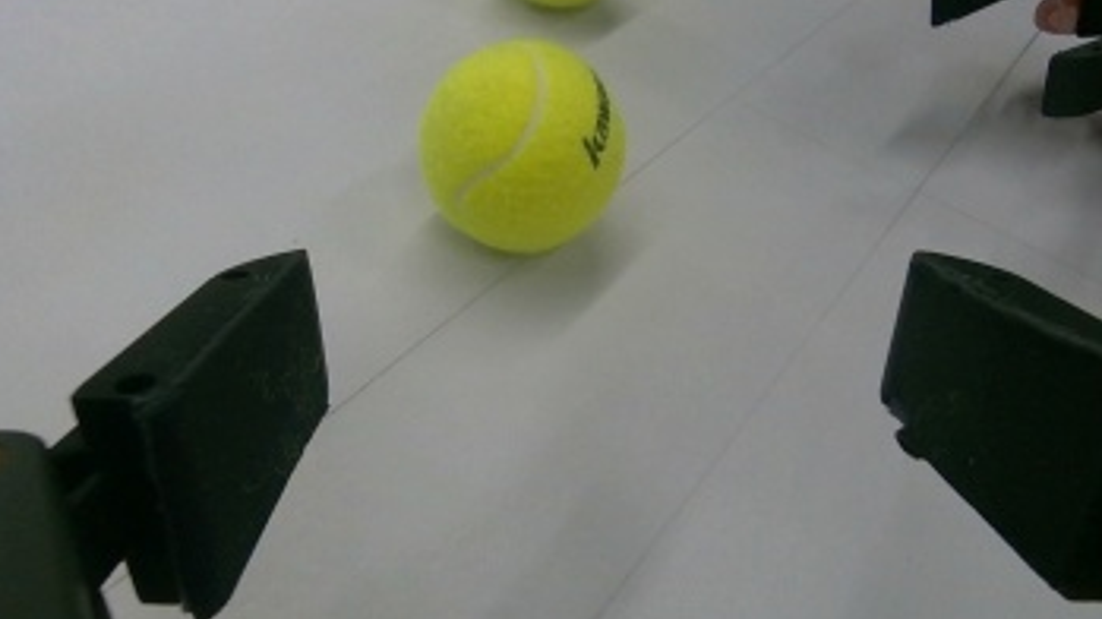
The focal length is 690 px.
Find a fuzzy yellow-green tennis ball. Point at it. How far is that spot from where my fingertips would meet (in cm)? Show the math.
Where the fingertips would meet: at (591, 317), depth ≈ 10.8 cm
Fuzzy yellow-green tennis ball: at (522, 137), depth ≈ 19.5 cm
Ahead = object depth - fingertip depth = 19.5 - 10.8 = 8.7 cm
Right of the fingertips ≈ -1.6 cm
Down from the fingertips ≈ -5.5 cm
Total distance = √(ahead² + right² + down²) = √(8.7² + (-1.6)² + (-5.5)²) = 10.4 cm
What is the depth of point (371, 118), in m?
0.282
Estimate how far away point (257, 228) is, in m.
0.236
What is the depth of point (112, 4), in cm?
31.8
